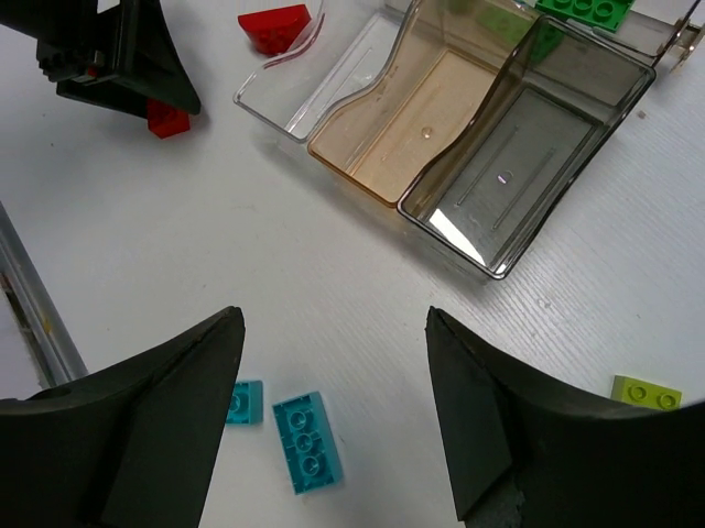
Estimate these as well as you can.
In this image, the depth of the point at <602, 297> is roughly 0.296 metres.
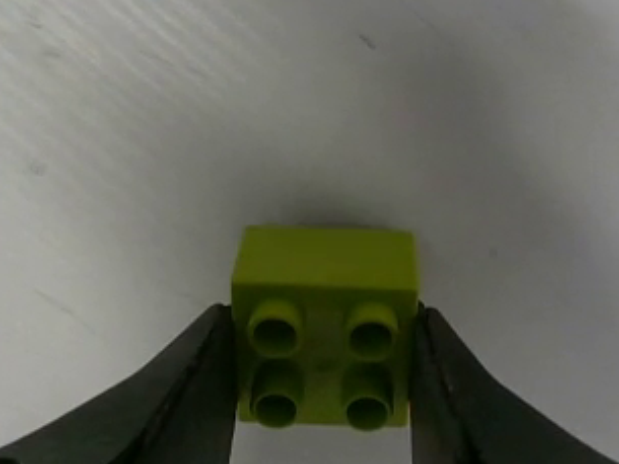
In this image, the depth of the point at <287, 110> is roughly 0.145 metres.
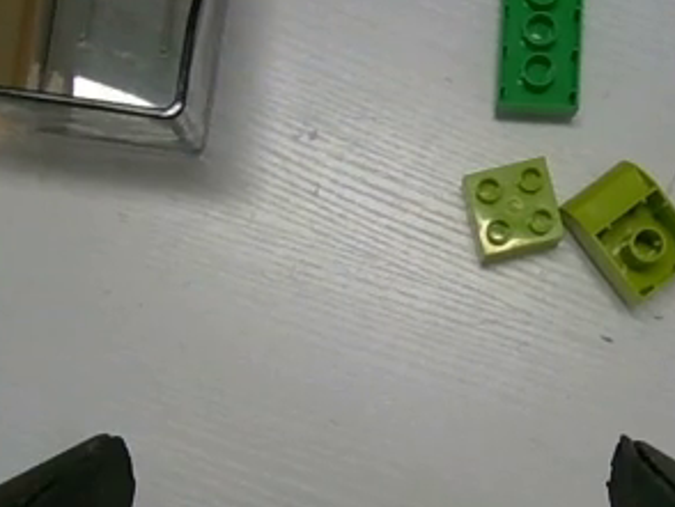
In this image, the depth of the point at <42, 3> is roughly 0.374 metres.
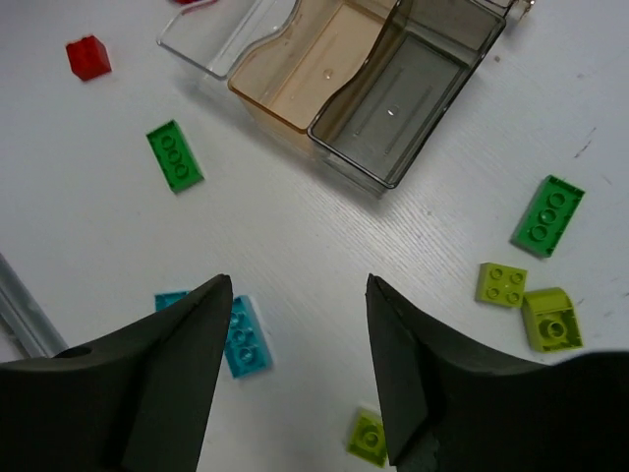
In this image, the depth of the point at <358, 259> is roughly 0.343 metres.
